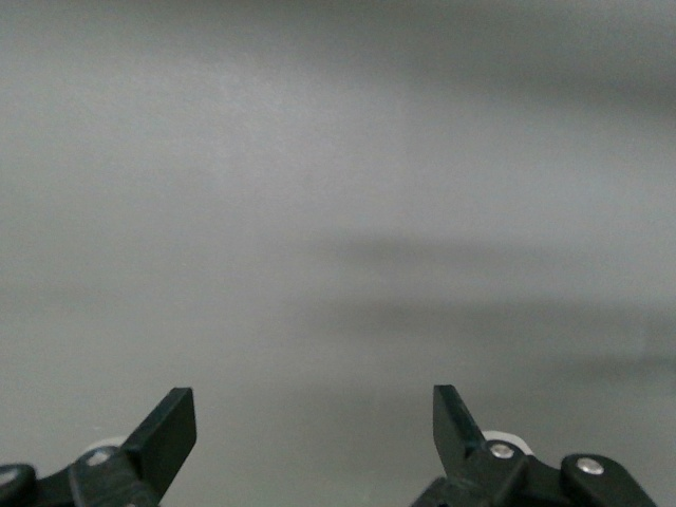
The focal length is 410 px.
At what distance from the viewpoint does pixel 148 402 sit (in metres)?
0.546

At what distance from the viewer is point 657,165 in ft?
1.622

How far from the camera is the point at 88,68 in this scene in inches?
17.74

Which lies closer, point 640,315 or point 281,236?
point 281,236

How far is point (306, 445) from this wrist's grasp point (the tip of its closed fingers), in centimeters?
45.2

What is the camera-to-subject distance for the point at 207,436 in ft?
1.840

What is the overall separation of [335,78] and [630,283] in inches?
17.91

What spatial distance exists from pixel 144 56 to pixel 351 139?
247 mm

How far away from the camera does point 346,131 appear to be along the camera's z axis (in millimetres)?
475

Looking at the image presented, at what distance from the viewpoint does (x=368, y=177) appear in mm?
487

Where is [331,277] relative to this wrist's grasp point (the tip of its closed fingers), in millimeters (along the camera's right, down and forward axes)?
(-2, -38, 350)

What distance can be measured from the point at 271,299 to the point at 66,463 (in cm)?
37.8

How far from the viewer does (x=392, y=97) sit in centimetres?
46.8

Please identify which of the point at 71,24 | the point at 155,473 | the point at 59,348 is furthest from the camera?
the point at 59,348

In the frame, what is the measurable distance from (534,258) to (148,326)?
1.642 ft

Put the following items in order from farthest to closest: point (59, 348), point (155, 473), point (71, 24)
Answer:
1. point (59, 348)
2. point (71, 24)
3. point (155, 473)

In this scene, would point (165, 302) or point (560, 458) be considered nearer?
point (165, 302)

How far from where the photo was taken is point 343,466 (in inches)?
22.77

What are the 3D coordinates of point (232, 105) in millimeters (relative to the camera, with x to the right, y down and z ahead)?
(-123, -174, 464)

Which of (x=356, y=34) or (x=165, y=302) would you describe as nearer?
(x=356, y=34)

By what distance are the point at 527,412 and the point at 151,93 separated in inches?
24.84

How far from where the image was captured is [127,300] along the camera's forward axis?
513mm

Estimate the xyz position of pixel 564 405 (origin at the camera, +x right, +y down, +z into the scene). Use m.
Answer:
(0.312, 0.205, 0.567)

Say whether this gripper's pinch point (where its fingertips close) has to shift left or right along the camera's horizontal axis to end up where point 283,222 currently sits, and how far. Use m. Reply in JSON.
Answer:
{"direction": "left", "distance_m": 0.059}

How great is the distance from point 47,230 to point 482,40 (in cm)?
55.7

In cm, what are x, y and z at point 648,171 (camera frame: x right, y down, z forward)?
(37.5, -10.6, 49.6)

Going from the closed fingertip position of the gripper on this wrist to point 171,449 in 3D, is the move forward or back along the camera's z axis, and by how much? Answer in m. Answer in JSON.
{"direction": "back", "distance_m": 0.034}
